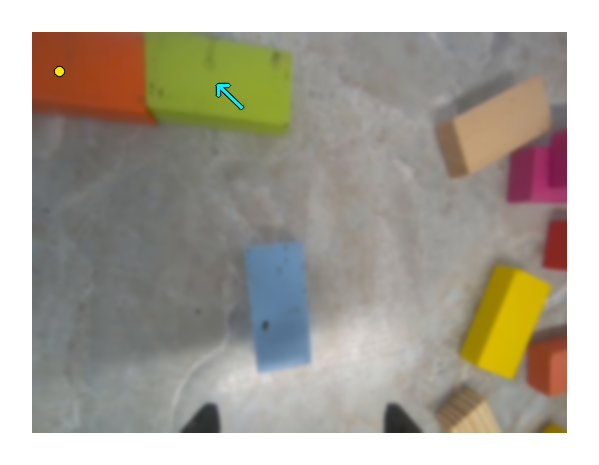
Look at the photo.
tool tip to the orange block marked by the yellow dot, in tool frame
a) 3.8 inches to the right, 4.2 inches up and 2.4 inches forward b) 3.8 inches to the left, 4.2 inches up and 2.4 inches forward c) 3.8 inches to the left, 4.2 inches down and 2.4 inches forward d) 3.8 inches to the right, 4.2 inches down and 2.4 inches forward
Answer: b
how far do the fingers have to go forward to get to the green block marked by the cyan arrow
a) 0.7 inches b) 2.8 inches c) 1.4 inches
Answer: b
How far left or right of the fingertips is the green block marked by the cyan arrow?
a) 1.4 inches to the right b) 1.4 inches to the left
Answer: b
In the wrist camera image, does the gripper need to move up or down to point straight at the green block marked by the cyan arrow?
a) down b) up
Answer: b
